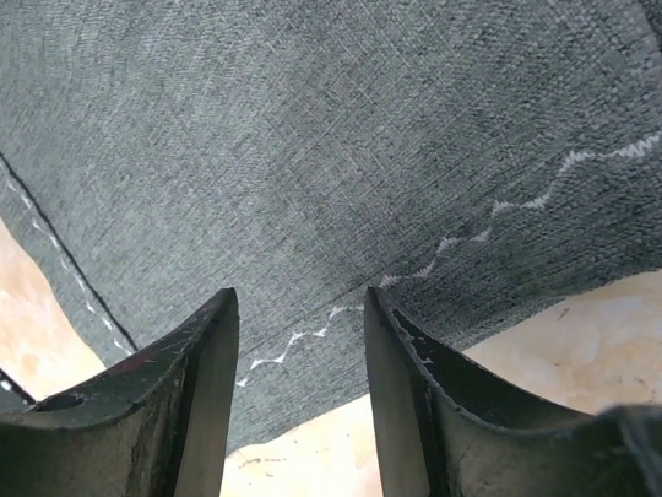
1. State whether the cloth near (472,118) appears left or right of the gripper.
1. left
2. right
2. right
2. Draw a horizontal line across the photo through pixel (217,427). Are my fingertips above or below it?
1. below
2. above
2. above
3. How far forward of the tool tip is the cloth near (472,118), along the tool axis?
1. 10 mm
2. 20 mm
2. 20 mm
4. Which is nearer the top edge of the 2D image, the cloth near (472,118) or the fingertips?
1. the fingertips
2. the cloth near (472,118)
2. the cloth near (472,118)
